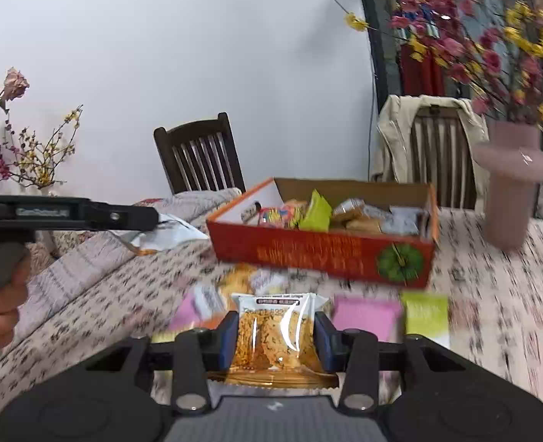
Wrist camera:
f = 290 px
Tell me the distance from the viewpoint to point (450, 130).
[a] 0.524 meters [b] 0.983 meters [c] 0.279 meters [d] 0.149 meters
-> b
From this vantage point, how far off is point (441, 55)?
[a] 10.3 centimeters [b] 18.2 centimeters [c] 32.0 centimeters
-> c
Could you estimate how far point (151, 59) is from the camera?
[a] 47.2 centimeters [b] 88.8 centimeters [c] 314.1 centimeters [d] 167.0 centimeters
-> b
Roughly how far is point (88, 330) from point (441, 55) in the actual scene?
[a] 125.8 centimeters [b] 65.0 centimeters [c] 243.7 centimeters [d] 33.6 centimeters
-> b
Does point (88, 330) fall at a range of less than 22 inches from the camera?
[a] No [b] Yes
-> b
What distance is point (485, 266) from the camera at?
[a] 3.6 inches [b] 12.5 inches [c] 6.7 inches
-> b
